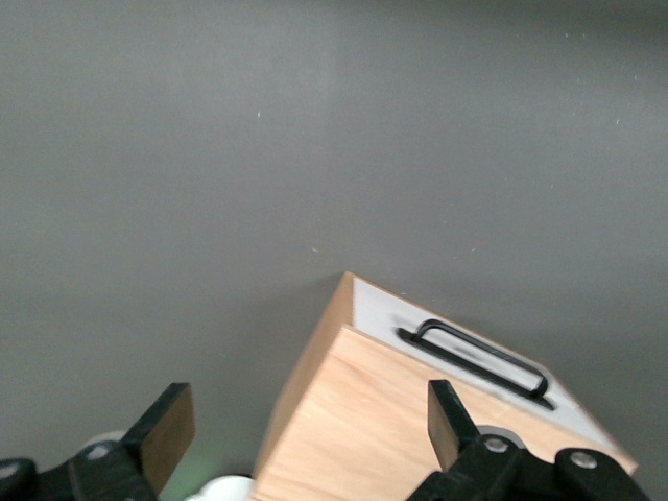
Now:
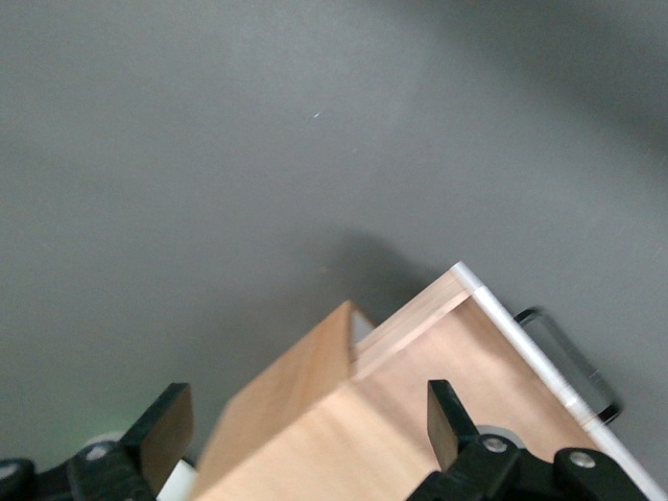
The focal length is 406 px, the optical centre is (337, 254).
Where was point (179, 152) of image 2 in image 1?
[155, 190]
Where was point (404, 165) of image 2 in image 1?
[350, 128]
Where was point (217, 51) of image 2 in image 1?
[158, 92]
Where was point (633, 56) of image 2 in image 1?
out of view
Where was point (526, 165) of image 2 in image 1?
[460, 86]
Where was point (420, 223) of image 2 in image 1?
[385, 175]
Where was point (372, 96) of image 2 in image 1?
[300, 79]
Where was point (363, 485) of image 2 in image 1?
[401, 417]
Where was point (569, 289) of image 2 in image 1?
[549, 186]
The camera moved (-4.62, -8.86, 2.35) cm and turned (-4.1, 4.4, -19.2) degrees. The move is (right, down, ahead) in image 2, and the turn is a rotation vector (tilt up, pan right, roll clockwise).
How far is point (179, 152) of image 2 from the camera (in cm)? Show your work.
Same point in image 1: (155, 190)
Lens distortion: small
Corrected for the turn = (155, 190) rotated by (4.1, -4.4, 19.2) degrees = (151, 92)
Shift in y = 92 − 152 = -60 px
Pixels from centre = 92 − 254 = -162 px
Depth = (focal length × move down − pixels from centre × move ahead) ÷ shift = (406 × (-8.86) − (-162) × 2.35) ÷ (-60) = (-3597.16 − (-380.7)) ÷ (-60) = -3216.46 ÷ (-60) = 53.6 cm
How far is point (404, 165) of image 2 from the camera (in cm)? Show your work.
Same point in image 1: (350, 128)
Lens distortion: small
Corrected for the turn = (350, 128) rotated by (4.1, -4.4, 19.2) degrees = (366, 103)
Shift in y = 103 − 165 = -62 px
Pixels from centre = 103 − 254 = -151 px
Depth = (focal length × move down − pixels from centre × move ahead) ÷ shift = (406 × (-8.86) − (-151) × 2.35) ÷ (-62) = (-3597.16 − (-354.85)) ÷ (-62) = -3242.31 ÷ (-62) = 52.3 cm
